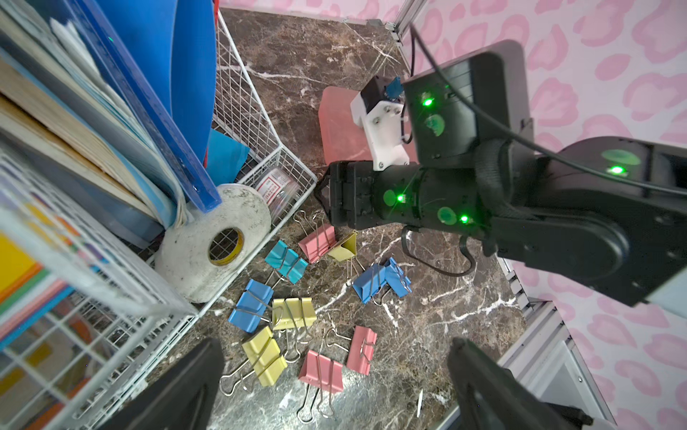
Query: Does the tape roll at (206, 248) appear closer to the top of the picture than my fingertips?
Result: Yes.
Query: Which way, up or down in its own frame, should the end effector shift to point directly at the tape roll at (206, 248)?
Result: Down.
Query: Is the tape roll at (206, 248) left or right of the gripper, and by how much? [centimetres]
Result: 12 cm left.
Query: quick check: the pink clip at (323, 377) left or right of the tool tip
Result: Left.
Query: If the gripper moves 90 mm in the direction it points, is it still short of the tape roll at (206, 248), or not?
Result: Yes.
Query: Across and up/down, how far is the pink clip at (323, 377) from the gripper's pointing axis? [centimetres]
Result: 1 cm left and 21 cm down.
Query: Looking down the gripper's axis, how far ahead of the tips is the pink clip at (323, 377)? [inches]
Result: 5 in.
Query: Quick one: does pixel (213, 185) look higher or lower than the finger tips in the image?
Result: Higher.
